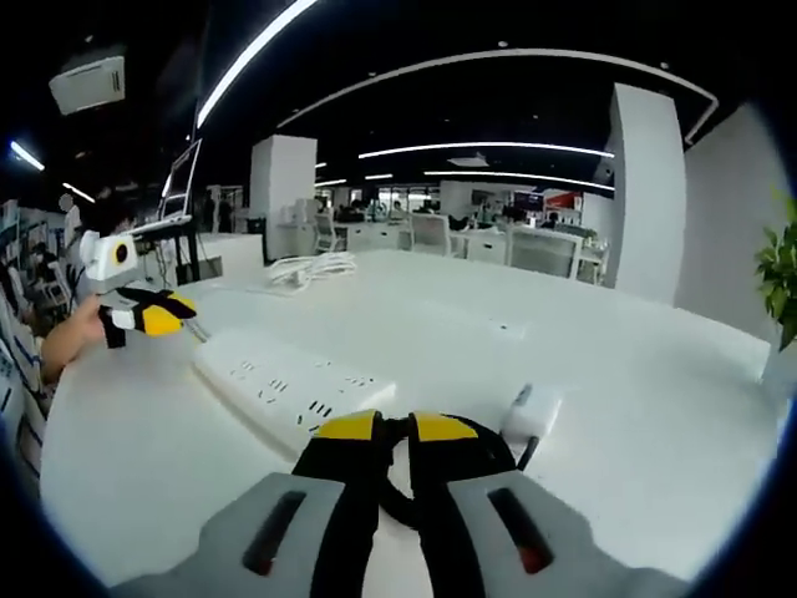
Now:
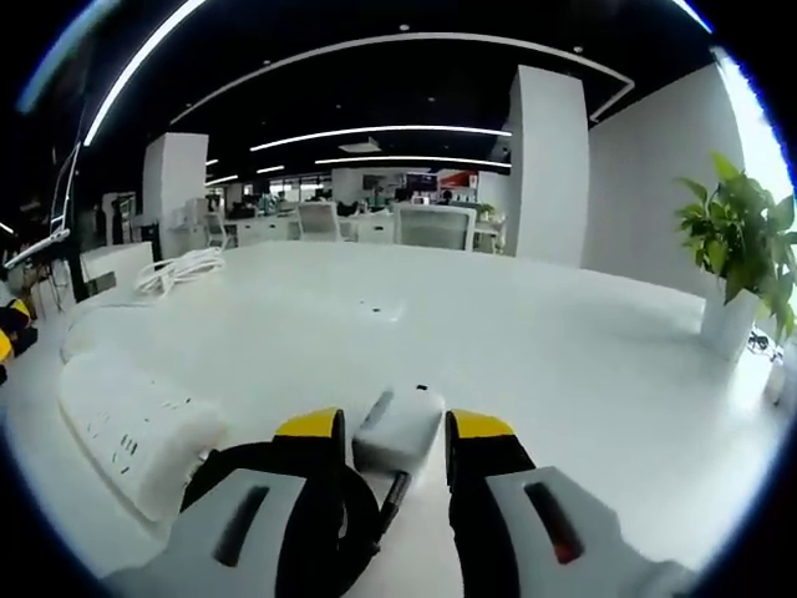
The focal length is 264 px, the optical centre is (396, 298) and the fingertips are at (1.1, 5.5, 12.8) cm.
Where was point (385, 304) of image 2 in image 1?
[510, 323]
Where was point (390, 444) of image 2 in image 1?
[532, 418]
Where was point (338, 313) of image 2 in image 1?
[472, 326]
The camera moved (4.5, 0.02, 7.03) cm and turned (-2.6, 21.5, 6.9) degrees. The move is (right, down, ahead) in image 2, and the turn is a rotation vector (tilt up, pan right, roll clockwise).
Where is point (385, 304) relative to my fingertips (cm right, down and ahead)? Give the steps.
Same point in image 1: (510, 323)
Lens distortion: too large to triangulate
Depth by eye ~ 37.3 cm
Right of the camera = (x - centre x) * depth / focal length = (385 - 396) * 37.3 / 264 = -1.6 cm
Down from the camera = (y - centre y) * depth / focal length = (304 - 298) * 37.3 / 264 = 0.8 cm
From the fingertips = (right, down, depth) - fingertips = (-1.6, 0.8, 37.3) - (1.1, 5.5, 12.8) = (-2.7, -4.7, 24.5) cm
Between the fingers? no
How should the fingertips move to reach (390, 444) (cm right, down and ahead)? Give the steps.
Same point in image 1: (532, 418)
Lens distortion: too large to triangulate
Depth by eye ~ 10.8 cm
Right of the camera ~ -0.3 cm
Down from the camera ~ 6.8 cm
From the fingertips = (right, down, depth) - fingertips = (-0.3, 6.8, 10.8) - (1.1, 5.5, 12.8) = (-1.4, 1.3, -2.0) cm
Between the fingers? maybe
